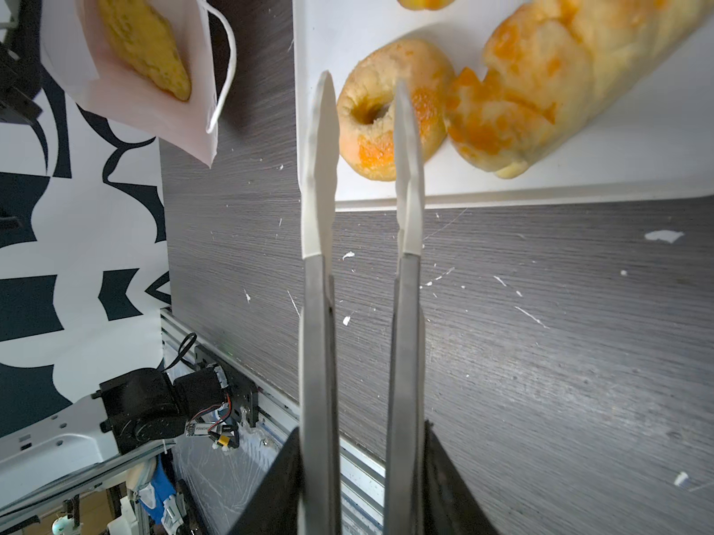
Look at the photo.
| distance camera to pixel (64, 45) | 0.258 meters |
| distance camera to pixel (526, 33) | 0.133 meters |
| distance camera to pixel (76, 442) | 0.331 meters |
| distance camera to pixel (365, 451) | 0.296 meters |
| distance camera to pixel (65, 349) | 0.582 meters |
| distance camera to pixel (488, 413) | 0.209 meters |
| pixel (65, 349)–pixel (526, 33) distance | 0.813 meters |
